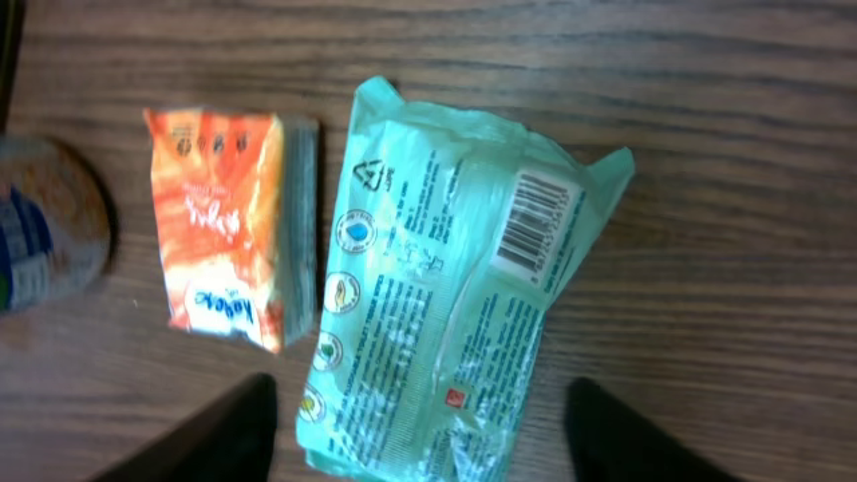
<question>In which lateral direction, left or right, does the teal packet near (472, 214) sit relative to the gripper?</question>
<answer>right</answer>
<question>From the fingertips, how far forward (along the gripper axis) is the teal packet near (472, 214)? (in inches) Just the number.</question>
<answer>1.6</answer>
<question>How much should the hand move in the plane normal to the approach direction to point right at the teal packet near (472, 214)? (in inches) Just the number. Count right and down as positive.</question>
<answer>[0.5, -1.1]</answer>
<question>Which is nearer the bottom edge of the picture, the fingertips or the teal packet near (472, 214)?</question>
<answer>the fingertips</answer>
